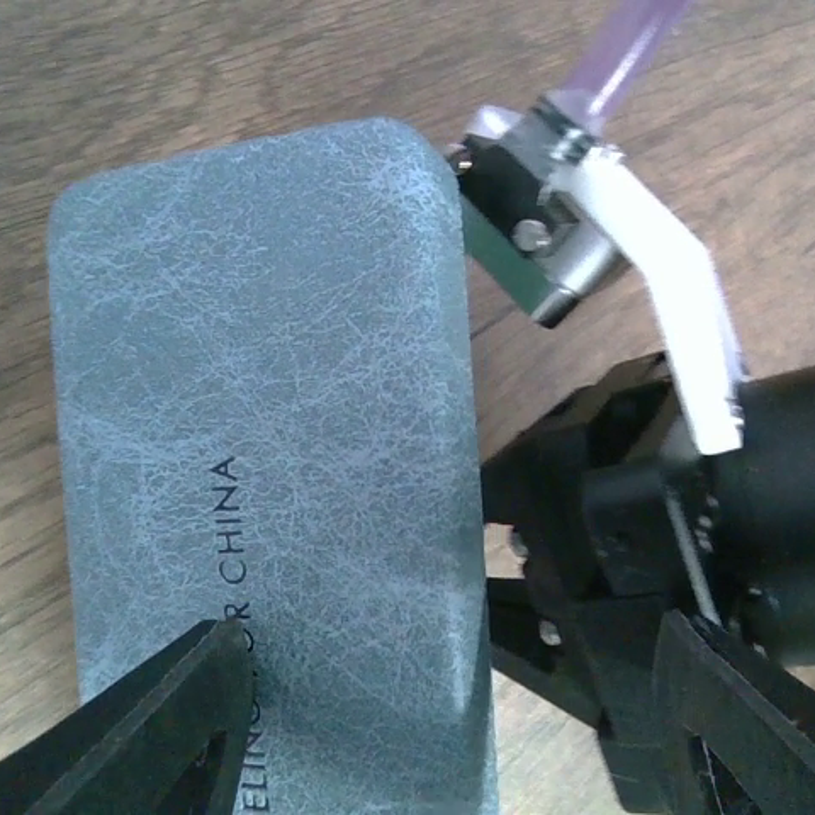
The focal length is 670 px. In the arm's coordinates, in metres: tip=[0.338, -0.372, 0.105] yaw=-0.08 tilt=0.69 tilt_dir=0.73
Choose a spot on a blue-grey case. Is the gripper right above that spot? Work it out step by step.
Blue-grey case: at (260, 331)
Going straight down, the gripper lands at: (454, 655)
Offset right in the image ≈ -0.026 m
Offset up in the image ≈ 0.045 m
Image right, in the arm's axes = (cos(yaw), sin(yaw)) = (cos(-0.08), sin(-0.08)) = (0.997, -0.080)
Image up, in the arm's axes = (-sin(yaw), cos(yaw)) = (0.080, 0.997)
Move = offset right × image right + offset up × image up = -0.026 × (0.997, -0.080) + 0.045 × (0.080, 0.997) = (-0.022, 0.047) m
New position = tip + move = (0.338, -0.372) + (-0.022, 0.047) = (0.316, -0.325) m
Distance to move = √((-0.022)² + 0.047²) = 0.052 m
Lined up (within 0.02 m)? 0.052 ≥ 0.02, so no
